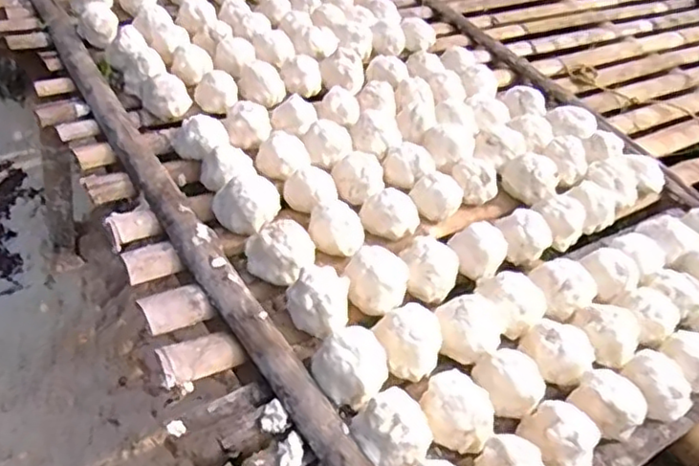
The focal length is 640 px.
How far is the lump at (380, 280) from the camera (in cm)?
78.3
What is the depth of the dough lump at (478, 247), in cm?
86.3
